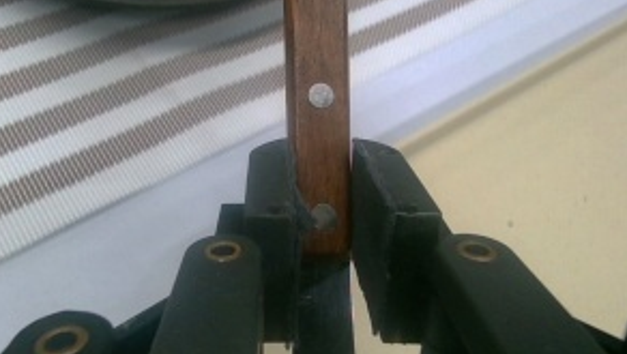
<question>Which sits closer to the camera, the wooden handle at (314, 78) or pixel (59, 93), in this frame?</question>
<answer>The wooden handle at (314, 78).</answer>
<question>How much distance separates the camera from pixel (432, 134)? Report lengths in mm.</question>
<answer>205 millimetres.</answer>
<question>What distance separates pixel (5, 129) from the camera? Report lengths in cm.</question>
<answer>16.5 centimetres.</answer>
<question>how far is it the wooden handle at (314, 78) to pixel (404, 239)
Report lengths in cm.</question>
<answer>4.0 centimetres.</answer>
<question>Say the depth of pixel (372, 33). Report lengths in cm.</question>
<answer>23.0 centimetres.</answer>
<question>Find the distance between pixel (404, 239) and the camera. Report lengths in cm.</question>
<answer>7.9 centimetres.</answer>
